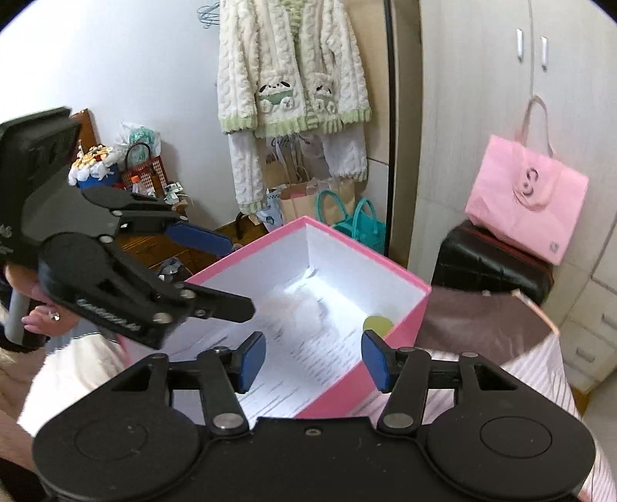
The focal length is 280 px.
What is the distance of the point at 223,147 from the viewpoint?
138.7cm

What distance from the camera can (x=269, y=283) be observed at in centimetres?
40.3

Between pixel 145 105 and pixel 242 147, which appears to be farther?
pixel 145 105

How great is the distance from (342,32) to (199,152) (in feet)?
3.035

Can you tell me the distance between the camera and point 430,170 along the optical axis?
874 millimetres

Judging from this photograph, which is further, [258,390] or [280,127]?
[280,127]

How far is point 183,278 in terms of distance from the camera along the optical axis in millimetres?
1068

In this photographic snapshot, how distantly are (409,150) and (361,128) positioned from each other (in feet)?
0.711

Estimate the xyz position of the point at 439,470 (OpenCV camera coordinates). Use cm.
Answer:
(2.4, 3.7, 4.1)

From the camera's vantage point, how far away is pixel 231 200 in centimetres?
158.4

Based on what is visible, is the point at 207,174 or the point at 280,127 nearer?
the point at 280,127

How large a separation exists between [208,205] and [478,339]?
1481 mm

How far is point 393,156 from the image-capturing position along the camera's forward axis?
0.724 metres

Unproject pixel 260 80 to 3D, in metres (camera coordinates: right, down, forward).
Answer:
(-0.162, -0.608, 0.754)

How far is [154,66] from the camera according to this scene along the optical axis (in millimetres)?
927

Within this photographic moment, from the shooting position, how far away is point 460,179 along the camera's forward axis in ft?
2.631

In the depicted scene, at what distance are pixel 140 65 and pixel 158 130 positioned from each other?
0.357m
